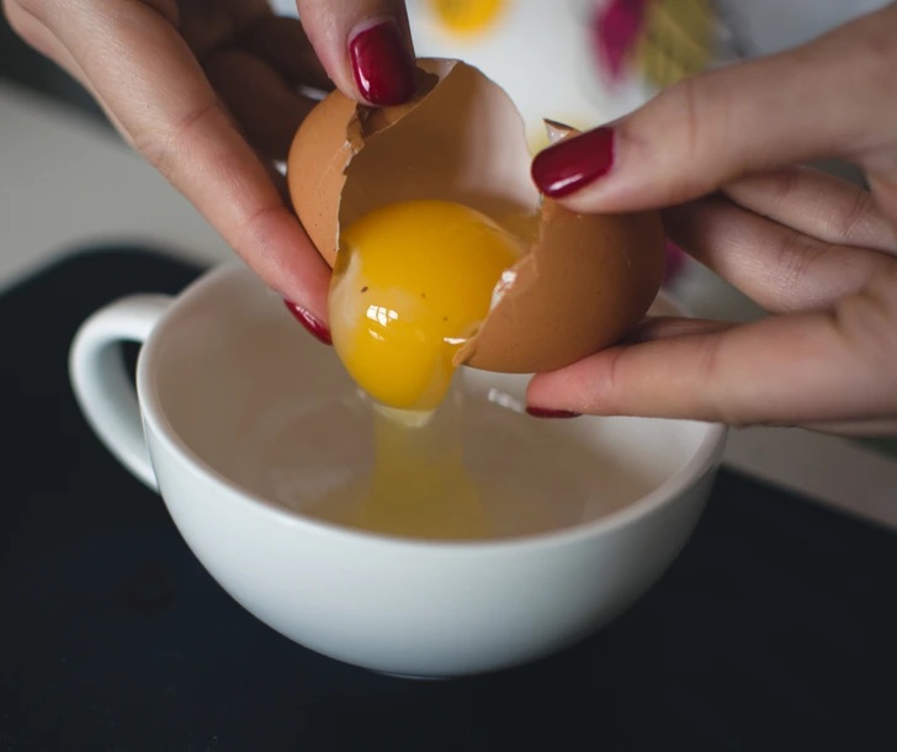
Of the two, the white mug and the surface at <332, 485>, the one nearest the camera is the white mug.
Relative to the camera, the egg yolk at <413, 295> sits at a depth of 330 millimeters.
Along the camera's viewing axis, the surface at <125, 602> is 362 millimeters out.
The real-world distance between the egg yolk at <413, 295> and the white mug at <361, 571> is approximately 63 millimeters.
